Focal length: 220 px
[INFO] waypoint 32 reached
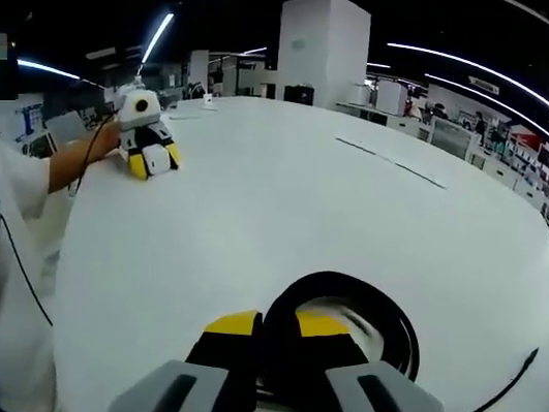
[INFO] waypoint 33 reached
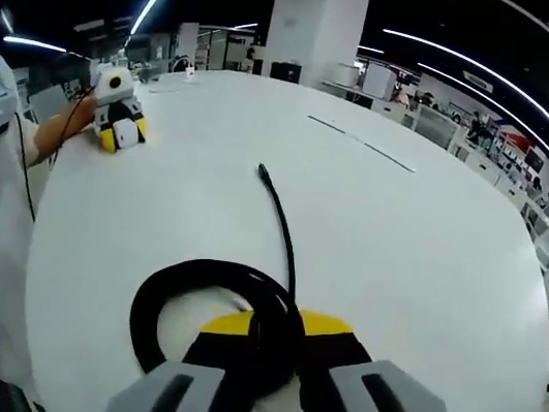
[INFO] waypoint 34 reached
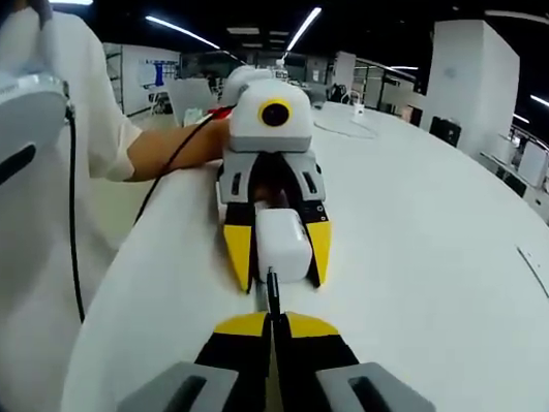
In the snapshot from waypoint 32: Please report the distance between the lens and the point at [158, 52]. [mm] The point at [158, 52] lies at roughly 4484 millimetres from the camera.
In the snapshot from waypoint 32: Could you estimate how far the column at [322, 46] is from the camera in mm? The distance from the camera to the column at [322, 46] comes out to 2421 millimetres.
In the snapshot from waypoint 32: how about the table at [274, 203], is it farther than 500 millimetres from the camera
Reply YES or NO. NO
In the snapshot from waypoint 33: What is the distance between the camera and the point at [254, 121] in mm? Looking through the camera, the point at [254, 121] is about 425 millimetres away.
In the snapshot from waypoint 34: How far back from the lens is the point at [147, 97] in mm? From the lens, the point at [147, 97] is about 4568 millimetres away.
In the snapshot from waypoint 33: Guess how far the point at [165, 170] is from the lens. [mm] The distance from the camera to the point at [165, 170] comes out to 232 millimetres.
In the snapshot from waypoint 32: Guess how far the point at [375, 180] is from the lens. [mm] Relative to the camera, the point at [375, 180] sits at a depth of 322 millimetres.
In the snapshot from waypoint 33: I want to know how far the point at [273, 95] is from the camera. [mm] The point at [273, 95] has a depth from the camera of 728 millimetres.
